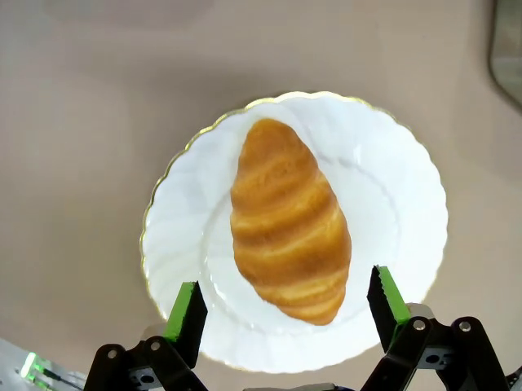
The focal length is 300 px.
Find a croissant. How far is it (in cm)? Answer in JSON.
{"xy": [292, 242], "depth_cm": 15.0}
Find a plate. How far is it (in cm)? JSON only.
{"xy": [383, 177], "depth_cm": 18.3}
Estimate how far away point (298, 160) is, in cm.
14.7
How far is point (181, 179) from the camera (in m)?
0.170
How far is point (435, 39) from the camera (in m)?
0.163
